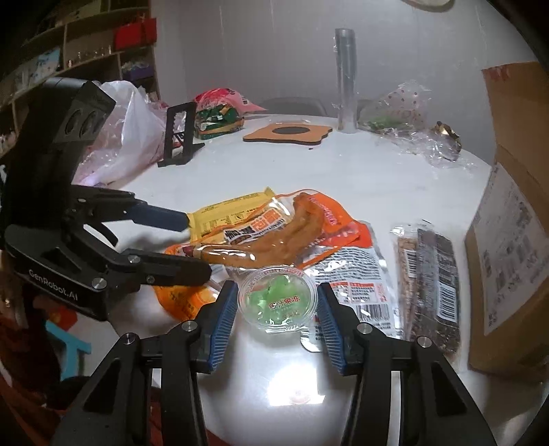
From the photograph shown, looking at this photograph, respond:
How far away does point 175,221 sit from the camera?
0.181m

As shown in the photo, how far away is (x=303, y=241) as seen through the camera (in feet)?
0.513

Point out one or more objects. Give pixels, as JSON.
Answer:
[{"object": "clear green jelly cup", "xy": [277, 302]}]

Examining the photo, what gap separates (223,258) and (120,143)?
0.389 metres

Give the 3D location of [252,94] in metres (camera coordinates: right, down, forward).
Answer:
(-0.141, -0.902, 1.152)

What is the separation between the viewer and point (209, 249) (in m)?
0.154

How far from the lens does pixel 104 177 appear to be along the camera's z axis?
1.028 feet

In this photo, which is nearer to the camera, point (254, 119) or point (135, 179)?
point (135, 179)

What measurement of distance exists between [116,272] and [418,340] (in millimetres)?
137

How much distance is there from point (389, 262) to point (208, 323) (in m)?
0.147

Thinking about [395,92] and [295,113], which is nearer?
[395,92]

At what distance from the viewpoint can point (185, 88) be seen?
4.327ft

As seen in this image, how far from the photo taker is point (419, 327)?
0.095 metres

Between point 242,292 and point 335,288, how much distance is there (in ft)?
0.214

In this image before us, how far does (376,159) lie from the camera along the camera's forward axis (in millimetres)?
338

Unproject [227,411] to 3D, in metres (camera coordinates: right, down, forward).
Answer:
(-0.026, 0.099, 0.084)

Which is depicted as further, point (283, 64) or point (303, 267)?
point (283, 64)

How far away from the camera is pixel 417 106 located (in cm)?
34.7
